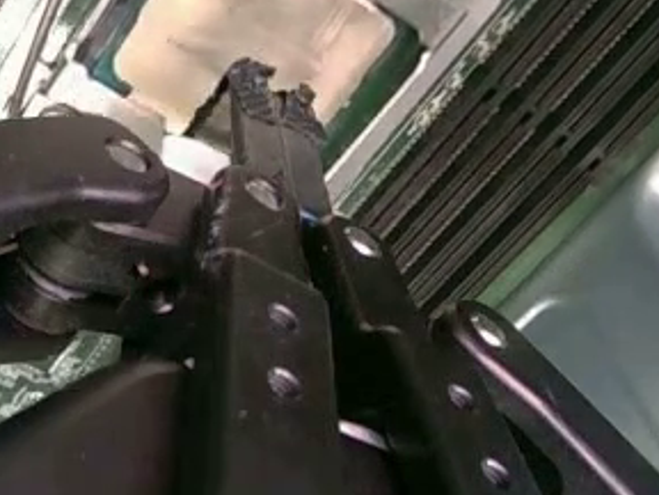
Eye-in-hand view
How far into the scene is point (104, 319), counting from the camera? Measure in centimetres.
10.9 centimetres.
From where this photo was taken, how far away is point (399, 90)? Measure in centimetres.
18.6 centimetres.
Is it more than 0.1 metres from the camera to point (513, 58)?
Yes.
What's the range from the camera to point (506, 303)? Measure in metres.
0.224 metres.
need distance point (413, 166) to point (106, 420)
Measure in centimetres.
13.1 centimetres.
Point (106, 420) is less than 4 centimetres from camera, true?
No.
